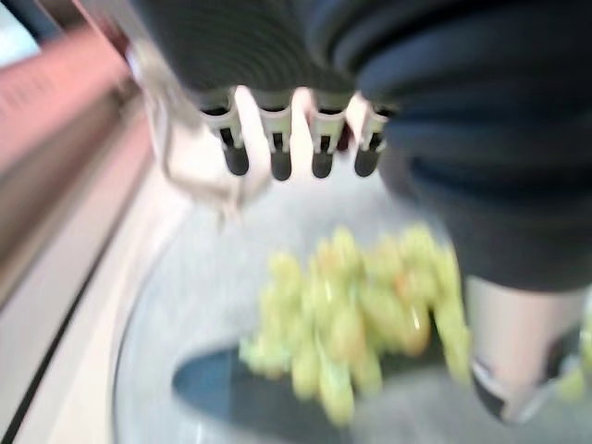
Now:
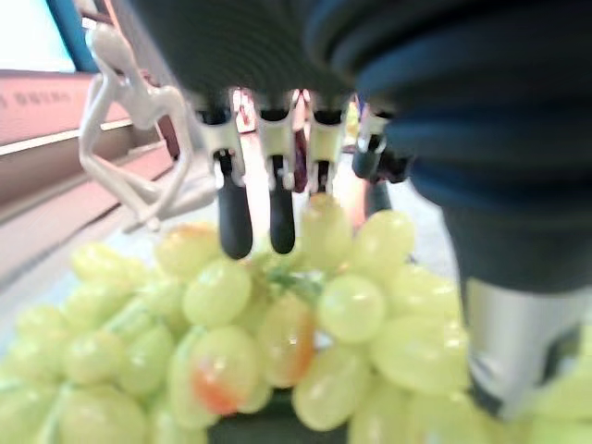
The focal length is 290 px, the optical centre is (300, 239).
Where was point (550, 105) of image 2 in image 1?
on the gripper
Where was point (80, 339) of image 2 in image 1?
[295, 309]
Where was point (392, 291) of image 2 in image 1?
hidden
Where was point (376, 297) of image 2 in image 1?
hidden
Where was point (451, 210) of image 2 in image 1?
on the gripper
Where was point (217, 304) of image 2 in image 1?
[371, 277]
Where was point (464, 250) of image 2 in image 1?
on the gripper
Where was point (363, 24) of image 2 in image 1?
on the gripper
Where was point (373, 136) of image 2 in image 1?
on the gripper
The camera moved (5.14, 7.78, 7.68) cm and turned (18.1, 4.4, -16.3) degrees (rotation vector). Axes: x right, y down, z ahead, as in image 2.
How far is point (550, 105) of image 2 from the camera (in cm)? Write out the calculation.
In image 1: it moves with the camera, so can't triangulate
Depth ≈ 4.0 cm
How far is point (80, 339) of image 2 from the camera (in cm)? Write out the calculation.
In image 1: (295, 309)
Lens distortion: small
With the camera's turn undone = (295, 309) rotated by (-18.1, -4.4, 16.3) degrees = (234, 409)
Shift in x = 234 − 80 = 154 px
Pixels from centre = 234 − 300 = -66 px
Depth = (focal length × move right − pixels from centre × move ahead) ÷ shift = (290 × 5.14 − (-66) × 7.68) ÷ 154 = (1490.6 − (-506.88)) ÷ 154 = 1997.48 ÷ 154 = 13.0 cm
